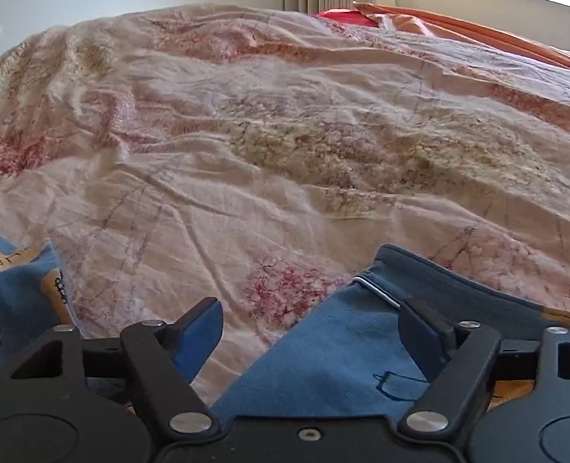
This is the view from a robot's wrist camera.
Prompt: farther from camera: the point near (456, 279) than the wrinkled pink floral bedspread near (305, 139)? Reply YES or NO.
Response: NO

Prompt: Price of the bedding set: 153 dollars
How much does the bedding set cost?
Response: The bedding set costs 153 dollars.

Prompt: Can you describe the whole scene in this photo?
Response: A wrinkled, pale pinkish bed cover with a faded floral pattern fills most of the view. A blue piece of clothing lies on it in the foreground, with black gripper parts along the bottom edge. Some red and orange fabric is visible at the far side.

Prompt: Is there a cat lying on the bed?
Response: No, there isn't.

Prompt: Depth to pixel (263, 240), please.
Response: 25.7 cm

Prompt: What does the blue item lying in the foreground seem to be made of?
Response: Woven or knit fabric

